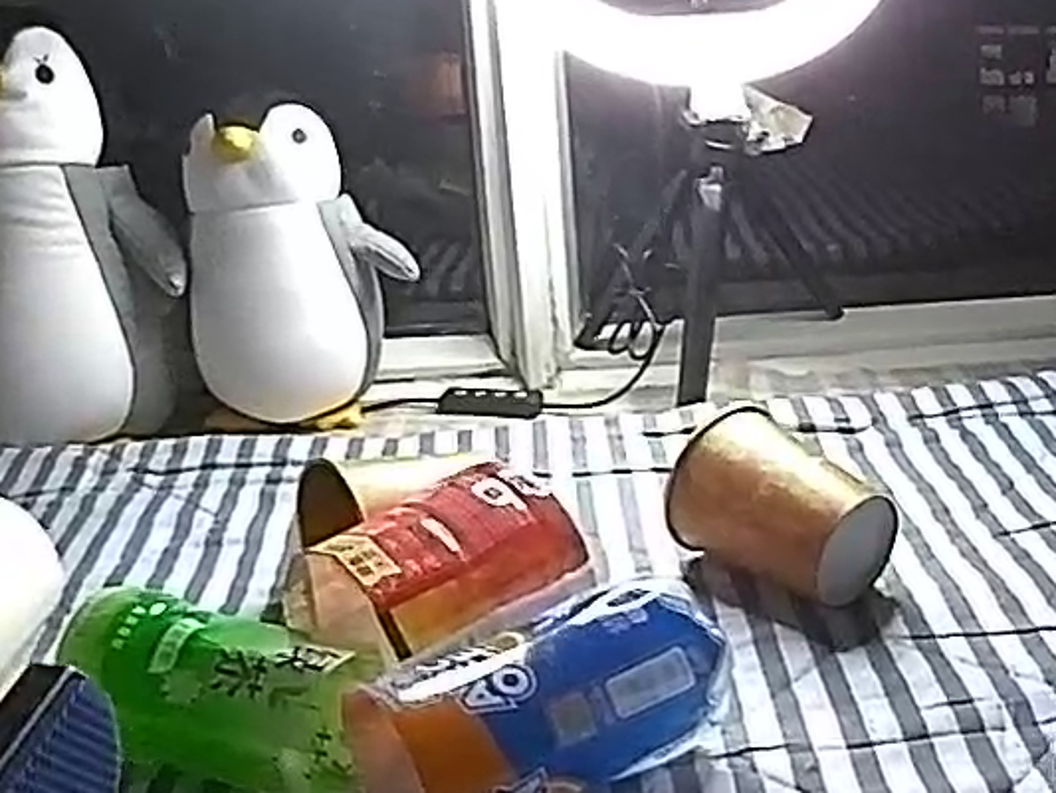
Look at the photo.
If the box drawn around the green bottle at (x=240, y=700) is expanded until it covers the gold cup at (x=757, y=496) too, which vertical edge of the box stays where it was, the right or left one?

left

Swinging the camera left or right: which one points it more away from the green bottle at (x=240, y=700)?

right

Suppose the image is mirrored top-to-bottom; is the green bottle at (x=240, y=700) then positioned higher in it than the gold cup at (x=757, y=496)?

yes

